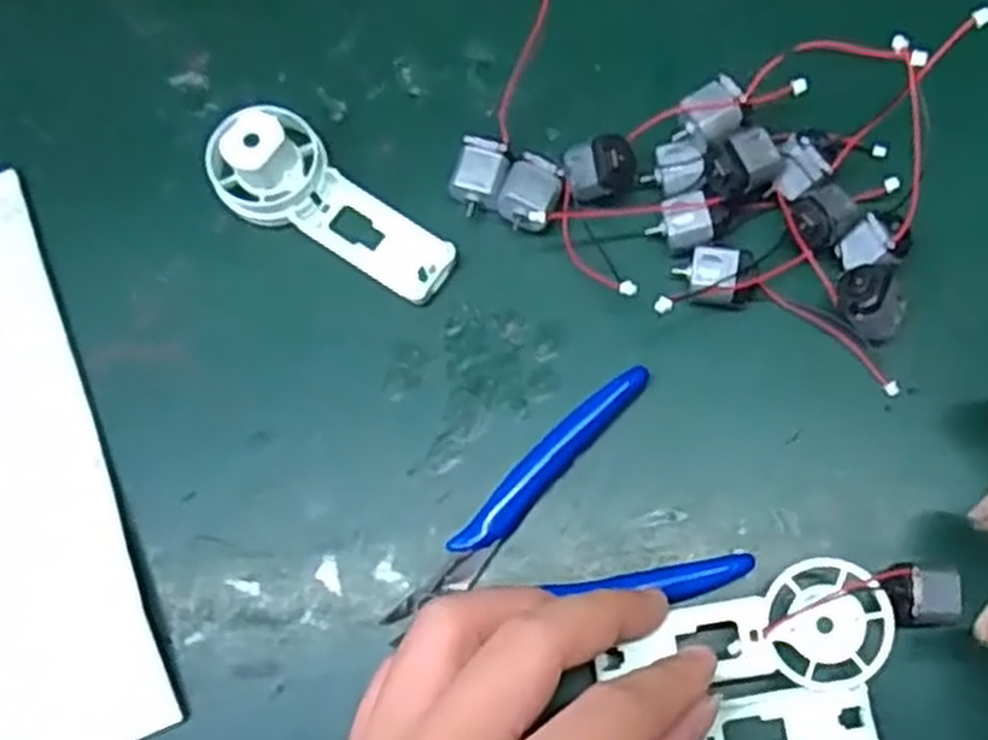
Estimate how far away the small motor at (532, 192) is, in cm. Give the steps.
Edges: (548, 159), (513, 227)
True span ≈ 2.8 cm
Span in pixels = √((548 − 513)² + (227 − 159)²) = 76 px
Focal length ≈ 940 px
Depth = focal length × true span / span in pixels = 940 × 2.8 / 76 = 34.6 cm
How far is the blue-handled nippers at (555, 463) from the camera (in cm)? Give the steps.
Edges: (383, 621), (754, 558)
True span ≈ 12.7 cm
Span in pixels = √((754 − 383)² + (621 − 558)²) = 376 px
Depth = focal length × true span / span in pixels = 940 × 12.7 / 376 = 31.8 cm
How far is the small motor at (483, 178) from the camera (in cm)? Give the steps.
Edges: (494, 139), (472, 212)
True span ≈ 2.8 cm
Span in pixels = √((494 − 472)² + (212 − 139)²) = 76 px
Depth = focal length × true span / span in pixels = 940 × 2.8 / 76 = 34.6 cm
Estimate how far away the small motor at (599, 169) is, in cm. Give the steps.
Edges: (562, 165), (636, 165)
True span ≈ 2.6 cm
Span in pixels = 636 − 562 = 74 px
Depth = focal length × true span / span in pixels = 940 × 2.6 / 74 = 33.0 cm
